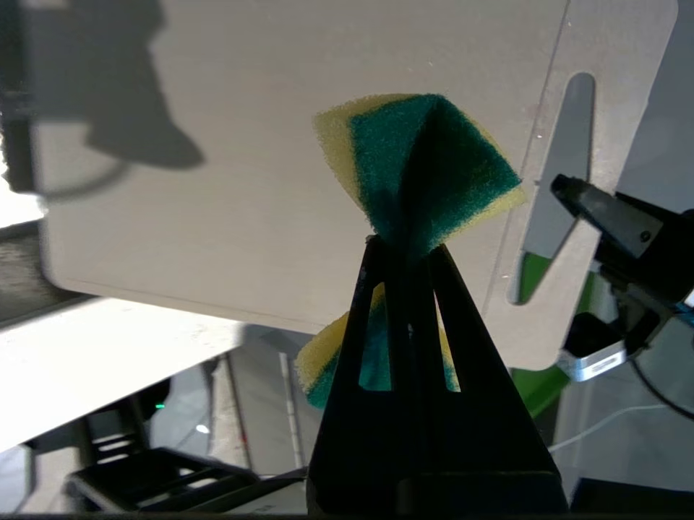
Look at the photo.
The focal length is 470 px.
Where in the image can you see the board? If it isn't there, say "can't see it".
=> (247, 180)
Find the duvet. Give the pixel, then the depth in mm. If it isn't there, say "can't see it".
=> can't see it
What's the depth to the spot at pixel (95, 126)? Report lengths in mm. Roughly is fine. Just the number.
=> 313
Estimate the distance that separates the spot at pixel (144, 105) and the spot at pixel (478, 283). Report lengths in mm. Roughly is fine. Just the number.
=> 244
